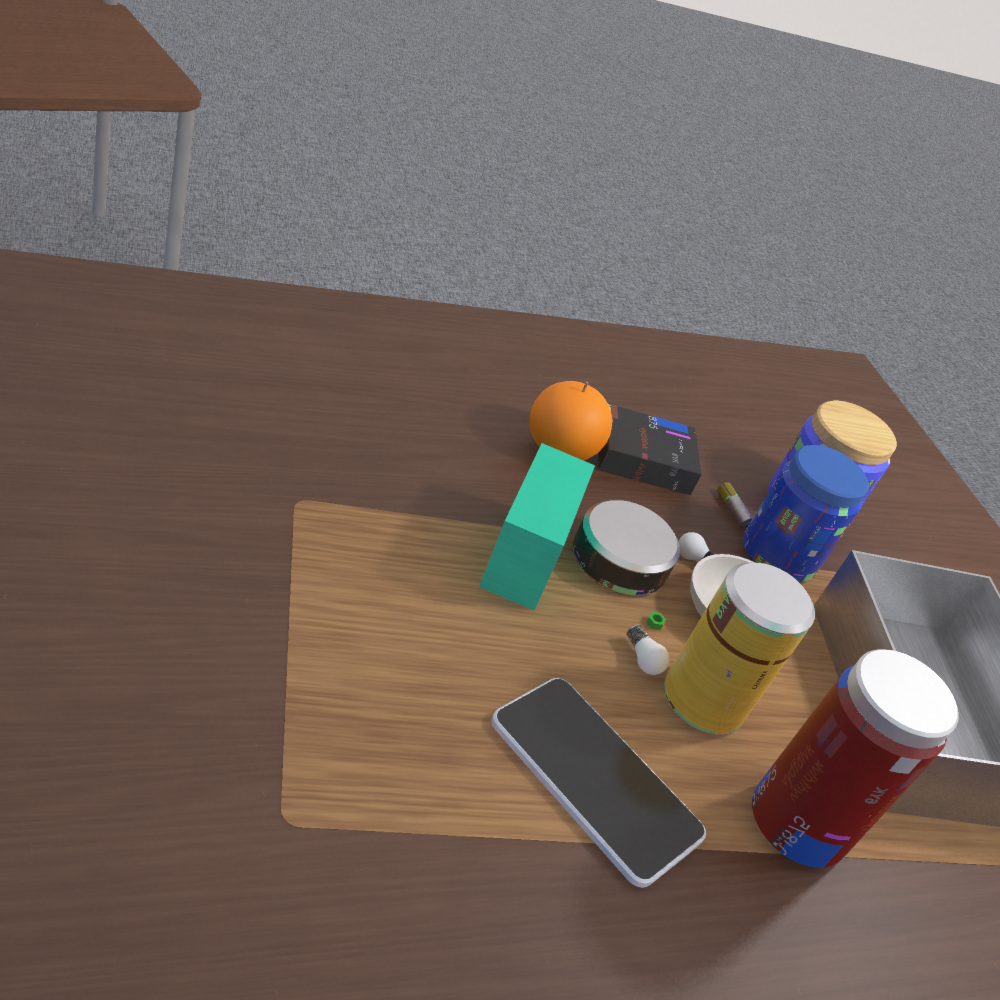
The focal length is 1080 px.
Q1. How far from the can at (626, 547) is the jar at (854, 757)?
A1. approx. 0.270 meters

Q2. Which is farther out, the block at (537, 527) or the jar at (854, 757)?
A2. the block

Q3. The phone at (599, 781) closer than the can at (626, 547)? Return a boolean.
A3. true

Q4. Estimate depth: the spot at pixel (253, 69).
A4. approx. 3.211 meters

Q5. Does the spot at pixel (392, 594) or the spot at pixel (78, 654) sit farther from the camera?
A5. the spot at pixel (392, 594)

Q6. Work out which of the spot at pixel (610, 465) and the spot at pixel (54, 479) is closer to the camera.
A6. the spot at pixel (54, 479)

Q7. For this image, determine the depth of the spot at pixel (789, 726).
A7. approx. 0.828 meters

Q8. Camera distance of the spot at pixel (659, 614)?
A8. approx. 0.870 meters

